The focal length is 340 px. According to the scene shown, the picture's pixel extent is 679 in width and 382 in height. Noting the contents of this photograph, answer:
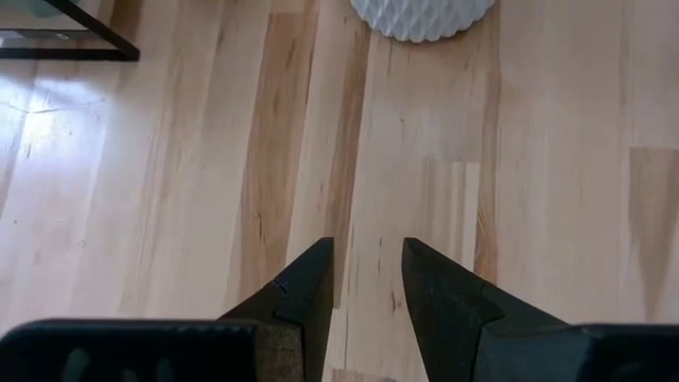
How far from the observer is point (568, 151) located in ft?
0.766

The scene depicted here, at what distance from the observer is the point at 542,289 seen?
0.224 metres

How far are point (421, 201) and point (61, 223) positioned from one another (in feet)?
0.988

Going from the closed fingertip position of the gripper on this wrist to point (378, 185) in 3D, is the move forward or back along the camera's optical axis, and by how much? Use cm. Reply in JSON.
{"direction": "forward", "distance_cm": 14.2}

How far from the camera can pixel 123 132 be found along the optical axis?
29.4cm

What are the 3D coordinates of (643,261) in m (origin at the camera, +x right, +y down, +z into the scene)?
(0.192, 0.043, 0.216)

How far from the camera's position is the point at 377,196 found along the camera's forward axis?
0.822 ft

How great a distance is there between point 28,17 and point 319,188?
0.268m

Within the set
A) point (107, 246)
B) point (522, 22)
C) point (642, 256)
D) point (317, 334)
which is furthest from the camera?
point (107, 246)

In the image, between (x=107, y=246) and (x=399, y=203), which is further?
(x=107, y=246)

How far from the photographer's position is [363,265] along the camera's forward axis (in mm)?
245

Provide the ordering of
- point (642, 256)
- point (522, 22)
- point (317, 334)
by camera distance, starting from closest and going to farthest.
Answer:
point (317, 334) → point (642, 256) → point (522, 22)

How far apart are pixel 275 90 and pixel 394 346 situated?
212mm

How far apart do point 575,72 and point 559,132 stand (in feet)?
0.149

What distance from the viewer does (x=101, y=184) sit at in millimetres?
290

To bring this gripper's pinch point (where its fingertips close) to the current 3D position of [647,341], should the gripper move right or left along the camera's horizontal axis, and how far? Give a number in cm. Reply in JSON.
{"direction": "right", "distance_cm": 2.2}

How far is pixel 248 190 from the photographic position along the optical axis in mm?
267

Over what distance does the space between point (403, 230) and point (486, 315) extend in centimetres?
18.4

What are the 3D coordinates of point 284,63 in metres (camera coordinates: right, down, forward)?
(-0.046, -0.106, 0.279)

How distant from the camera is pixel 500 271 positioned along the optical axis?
230 mm

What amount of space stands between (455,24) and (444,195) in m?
0.120

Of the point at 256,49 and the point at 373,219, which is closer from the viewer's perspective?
the point at 373,219

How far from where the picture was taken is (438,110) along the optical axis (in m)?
0.252

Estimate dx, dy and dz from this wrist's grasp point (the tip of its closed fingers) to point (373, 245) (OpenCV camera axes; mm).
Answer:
(13, 18, 136)

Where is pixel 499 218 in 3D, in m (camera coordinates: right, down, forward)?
(0.108, 0.017, 0.235)

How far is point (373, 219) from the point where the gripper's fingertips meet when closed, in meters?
0.140

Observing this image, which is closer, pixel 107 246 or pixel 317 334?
pixel 317 334
